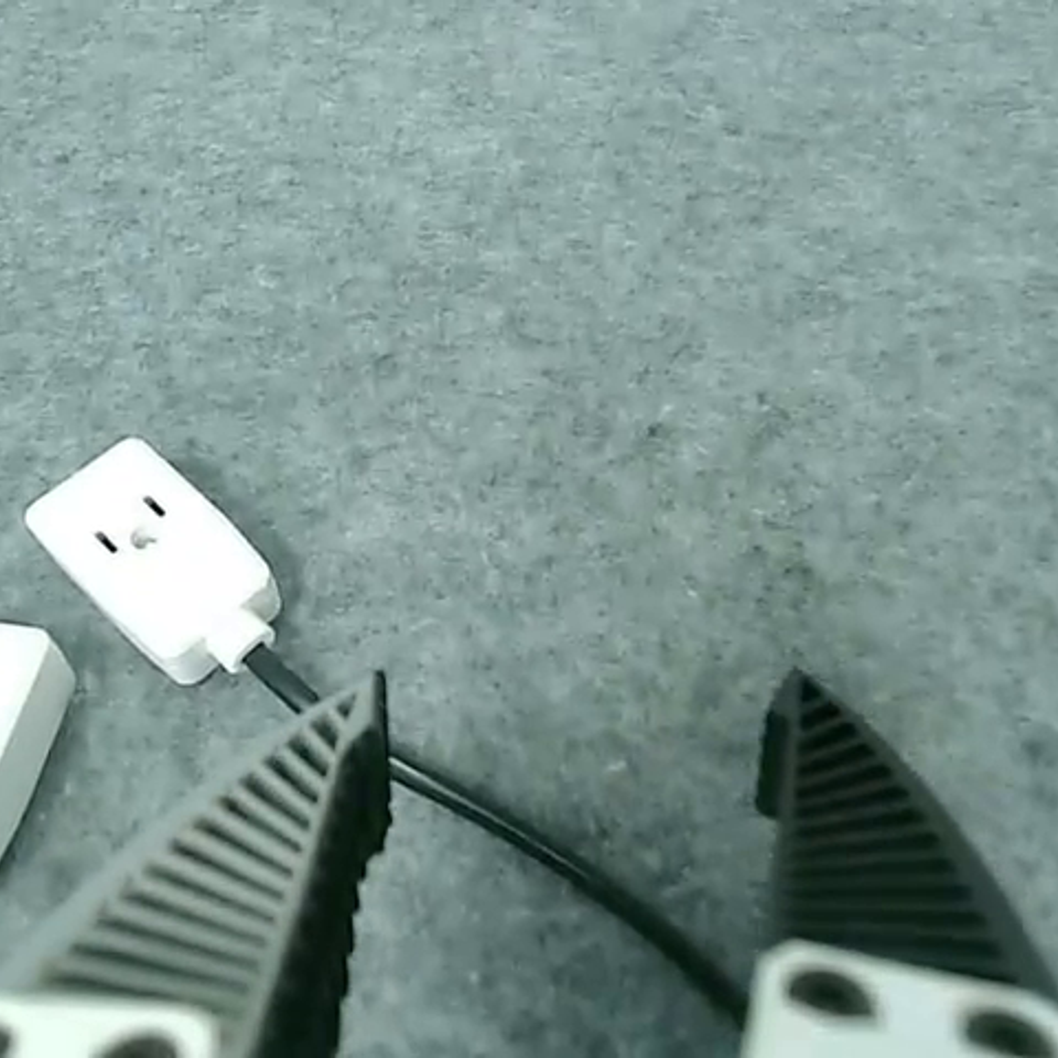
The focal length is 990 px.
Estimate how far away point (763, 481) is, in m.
0.233
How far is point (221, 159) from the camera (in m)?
0.295
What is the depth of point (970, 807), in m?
0.191
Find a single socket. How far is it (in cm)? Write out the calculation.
Position in the image: (150, 554)
Edge pixels: (105, 616), (218, 510)
Span in pixels = √((218 - 105)² + (616 - 510)²) = 155 px
Real span ≈ 3.0 cm
Distance = focal length · real span / span in pixels = 990 · 3.0 / 155 = 19.2 cm
